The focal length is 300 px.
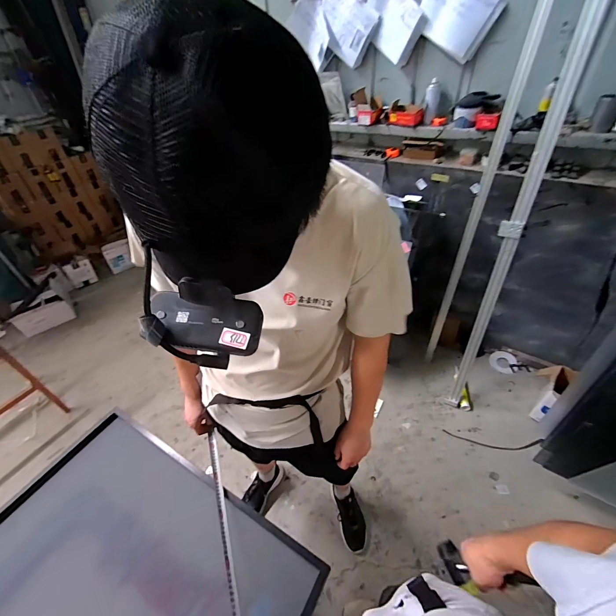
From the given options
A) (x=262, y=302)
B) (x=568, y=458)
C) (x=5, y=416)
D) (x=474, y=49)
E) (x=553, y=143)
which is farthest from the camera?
(x=5, y=416)

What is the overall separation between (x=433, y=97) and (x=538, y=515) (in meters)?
1.963

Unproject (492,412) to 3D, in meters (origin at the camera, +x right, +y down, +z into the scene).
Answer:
(0.975, 0.554, 1.589)

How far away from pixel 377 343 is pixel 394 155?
1.486 meters

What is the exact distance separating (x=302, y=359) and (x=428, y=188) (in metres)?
1.484

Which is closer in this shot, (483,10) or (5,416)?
(483,10)

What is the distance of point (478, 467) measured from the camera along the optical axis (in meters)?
1.450

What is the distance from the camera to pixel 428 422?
1.653m

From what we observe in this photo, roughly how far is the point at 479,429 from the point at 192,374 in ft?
4.866

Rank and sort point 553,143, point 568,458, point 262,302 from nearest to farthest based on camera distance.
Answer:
1. point 262,302
2. point 553,143
3. point 568,458

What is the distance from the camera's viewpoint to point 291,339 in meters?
0.595

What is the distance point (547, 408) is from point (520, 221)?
909 mm

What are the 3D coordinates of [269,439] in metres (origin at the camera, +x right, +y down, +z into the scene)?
(-0.090, 0.308, 0.705)

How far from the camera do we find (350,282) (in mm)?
509

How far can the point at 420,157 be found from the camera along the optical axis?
5.487 ft

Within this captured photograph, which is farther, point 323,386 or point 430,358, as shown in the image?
point 430,358

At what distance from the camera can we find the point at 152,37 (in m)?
0.165

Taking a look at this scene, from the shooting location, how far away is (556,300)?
1.598 meters

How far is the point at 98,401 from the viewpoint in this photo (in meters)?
1.985

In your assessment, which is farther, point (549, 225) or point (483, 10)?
point (549, 225)

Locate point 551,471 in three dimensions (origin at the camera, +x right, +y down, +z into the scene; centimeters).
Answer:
(105.5, 71.0, 130.3)

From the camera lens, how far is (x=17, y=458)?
168.9cm

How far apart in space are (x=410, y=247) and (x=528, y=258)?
0.685 m
